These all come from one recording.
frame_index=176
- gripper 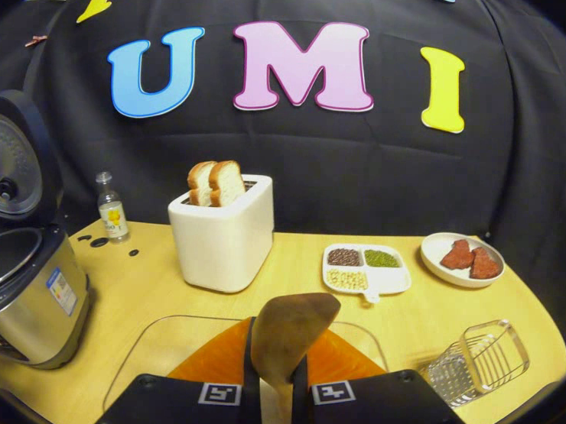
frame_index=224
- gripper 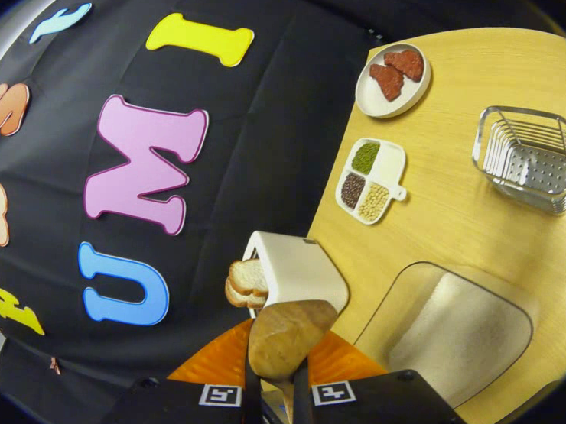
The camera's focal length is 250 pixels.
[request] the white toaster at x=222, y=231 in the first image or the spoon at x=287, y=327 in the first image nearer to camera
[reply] The spoon
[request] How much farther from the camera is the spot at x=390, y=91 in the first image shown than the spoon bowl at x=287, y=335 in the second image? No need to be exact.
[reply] 44 cm
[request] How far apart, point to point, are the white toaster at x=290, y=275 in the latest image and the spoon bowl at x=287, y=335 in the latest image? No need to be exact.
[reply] 31 cm
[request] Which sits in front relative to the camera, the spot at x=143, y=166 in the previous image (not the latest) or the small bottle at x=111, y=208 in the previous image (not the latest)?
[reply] The small bottle at x=111, y=208 in the previous image (not the latest)
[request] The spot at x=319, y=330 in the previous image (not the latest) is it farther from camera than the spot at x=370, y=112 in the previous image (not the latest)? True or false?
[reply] False
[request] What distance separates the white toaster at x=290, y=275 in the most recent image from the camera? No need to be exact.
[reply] 39 cm
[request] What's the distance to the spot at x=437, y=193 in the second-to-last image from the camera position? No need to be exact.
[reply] 63 cm
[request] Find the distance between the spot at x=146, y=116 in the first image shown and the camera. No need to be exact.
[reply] 54 cm
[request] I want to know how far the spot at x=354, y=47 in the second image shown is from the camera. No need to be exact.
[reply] 60 cm
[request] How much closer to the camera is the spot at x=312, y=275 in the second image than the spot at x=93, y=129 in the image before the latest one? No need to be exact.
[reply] 14 cm
